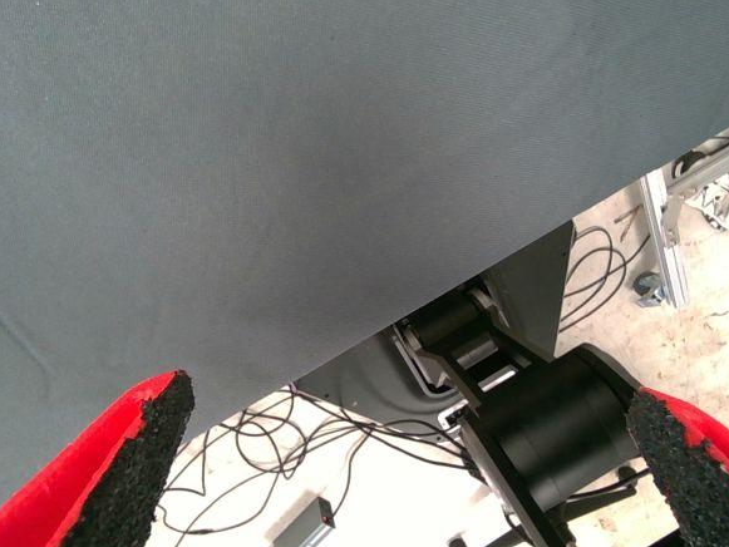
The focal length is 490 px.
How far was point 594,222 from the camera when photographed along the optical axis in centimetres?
115.5

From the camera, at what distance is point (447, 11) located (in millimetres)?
196

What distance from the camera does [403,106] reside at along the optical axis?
0.206m

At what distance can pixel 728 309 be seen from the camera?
52.27 inches

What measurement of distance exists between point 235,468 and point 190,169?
3.952ft

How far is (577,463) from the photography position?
0.480m

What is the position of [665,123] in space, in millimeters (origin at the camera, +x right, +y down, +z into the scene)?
(147, -73, 235)

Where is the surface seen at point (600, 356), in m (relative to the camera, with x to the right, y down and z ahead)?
(0.249, 0.088, 0.510)

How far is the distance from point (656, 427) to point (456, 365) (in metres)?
0.674

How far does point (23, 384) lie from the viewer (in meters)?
0.210

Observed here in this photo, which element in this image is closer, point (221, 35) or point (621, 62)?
point (221, 35)

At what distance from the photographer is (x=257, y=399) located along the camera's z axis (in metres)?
0.239

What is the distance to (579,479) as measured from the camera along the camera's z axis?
48.5cm

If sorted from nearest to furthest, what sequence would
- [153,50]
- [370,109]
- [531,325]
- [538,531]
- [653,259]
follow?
[153,50], [370,109], [538,531], [531,325], [653,259]

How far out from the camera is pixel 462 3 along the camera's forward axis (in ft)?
0.644

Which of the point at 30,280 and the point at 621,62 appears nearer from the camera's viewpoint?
the point at 30,280

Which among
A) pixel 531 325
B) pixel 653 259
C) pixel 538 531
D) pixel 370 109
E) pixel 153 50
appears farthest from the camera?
pixel 653 259

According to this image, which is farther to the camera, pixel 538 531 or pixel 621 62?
pixel 538 531

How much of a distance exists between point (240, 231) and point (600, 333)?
126.9 cm

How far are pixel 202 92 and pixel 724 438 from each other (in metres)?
0.188

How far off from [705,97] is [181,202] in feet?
0.819

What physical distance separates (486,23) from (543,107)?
46mm

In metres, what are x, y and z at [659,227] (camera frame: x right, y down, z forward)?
(0.696, -0.108, 1.141)
